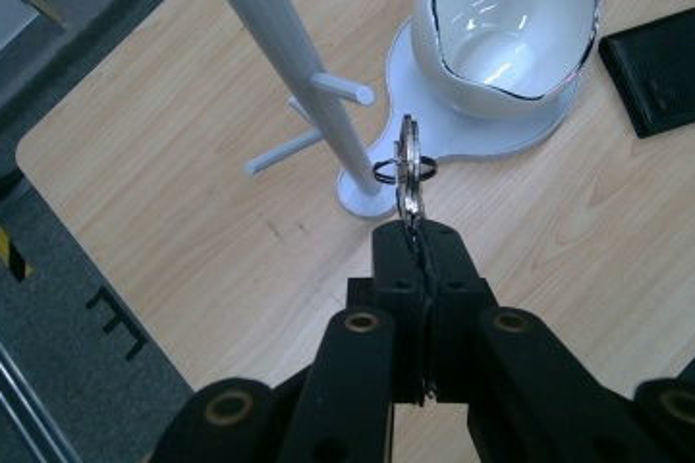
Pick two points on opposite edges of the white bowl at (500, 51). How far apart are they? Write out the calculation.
Real size ≈ 12.1 cm
Opposite edges: (416, 59), (585, 59)
Size in the image = 585 − 416 = 169 px
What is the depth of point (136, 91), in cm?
43.5
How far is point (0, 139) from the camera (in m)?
1.219
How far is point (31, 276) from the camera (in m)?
1.121
